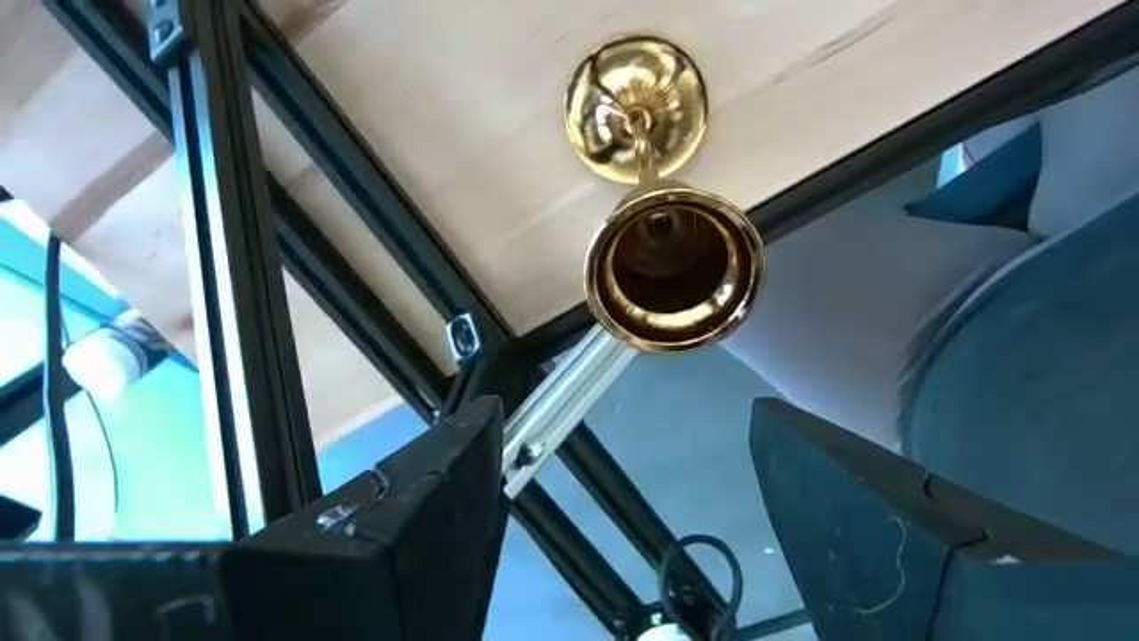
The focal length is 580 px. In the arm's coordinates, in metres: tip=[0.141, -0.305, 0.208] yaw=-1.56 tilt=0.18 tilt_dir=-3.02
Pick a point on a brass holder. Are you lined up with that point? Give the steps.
Brass holder: pixel (673, 260)
Where the gripper would land: (587, 161)
Offset right in the image ≈ 0.011 m
Offset up in the image ≈ 0.024 m (measured in the arm's xy plane; from this camera angle, the point appears below the landing spot)
Image right, in the arm's axes = (cos(yaw), sin(yaw)) = (cos(-1.56), sin(-1.56)) = (0.011, -1.000)
Image up, in the arm's axes = (-sin(yaw), cos(yaw)) = (1.000, 0.011)
Move = offset right * image right + offset up * image up = 0.011 * (0.011, -1.000) + 0.024 * (1.000, 0.011) = (0.024, -0.011) m
New position = tip + move = (0.141, -0.305) + (0.024, -0.011) = (0.165, -0.316) m
Distance to move = sqrt(0.024^2 + (-0.011)^2) = 0.026 m
Lined up (within 0.02 m)? 0.026 >= 0.02, so no
